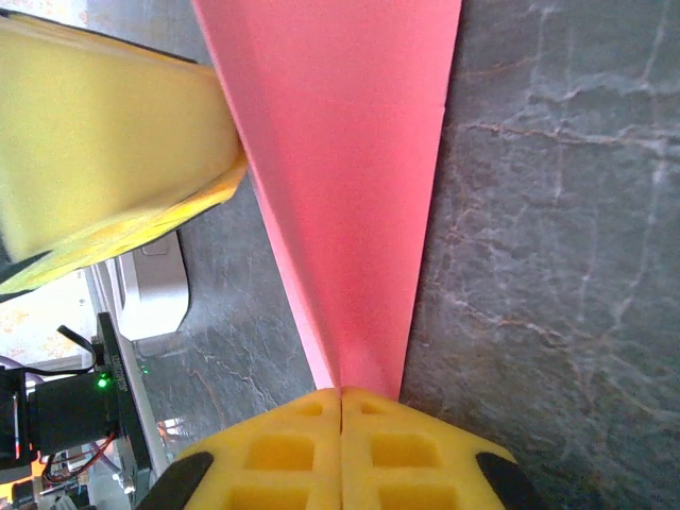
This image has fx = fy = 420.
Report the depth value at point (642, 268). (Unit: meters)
Its depth is about 0.053 meters.
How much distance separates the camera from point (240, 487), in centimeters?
5.7 centimeters from the camera.
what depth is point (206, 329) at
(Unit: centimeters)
I'd say 18.9 centimeters.
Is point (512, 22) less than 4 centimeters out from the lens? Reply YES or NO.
NO
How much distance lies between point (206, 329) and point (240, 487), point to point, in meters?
~0.140 meters
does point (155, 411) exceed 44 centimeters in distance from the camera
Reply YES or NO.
NO
